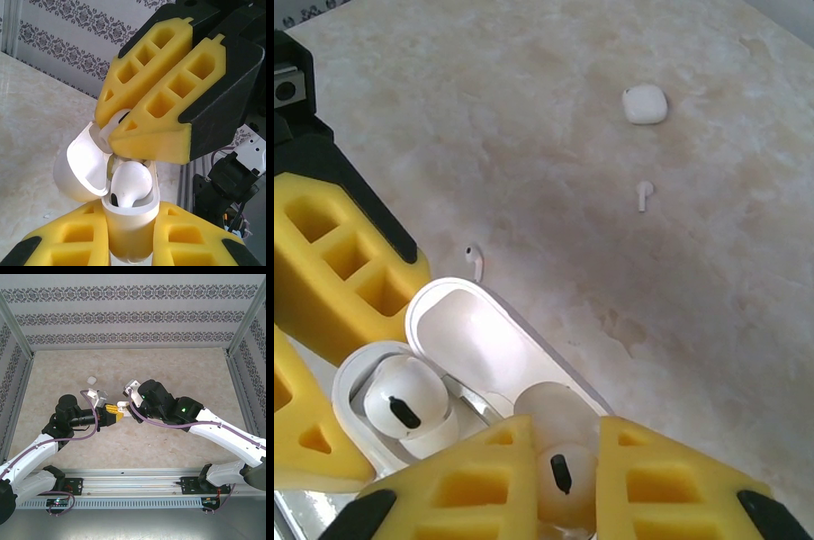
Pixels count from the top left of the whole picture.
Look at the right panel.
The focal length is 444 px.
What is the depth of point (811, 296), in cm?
39.9
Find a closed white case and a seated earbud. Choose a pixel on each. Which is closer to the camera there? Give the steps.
Closed white case: at (644, 105), depth ≈ 45.9 cm
Seated earbud: at (406, 403), depth ≈ 8.3 cm
Compare the depths: 8.3 < 45.9
Closer to the camera: seated earbud
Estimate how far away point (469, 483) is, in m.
0.071
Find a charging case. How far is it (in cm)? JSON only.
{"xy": [351, 383], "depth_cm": 9.0}
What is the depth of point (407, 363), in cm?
8.8
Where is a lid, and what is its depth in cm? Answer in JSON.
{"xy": [482, 344], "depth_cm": 9.5}
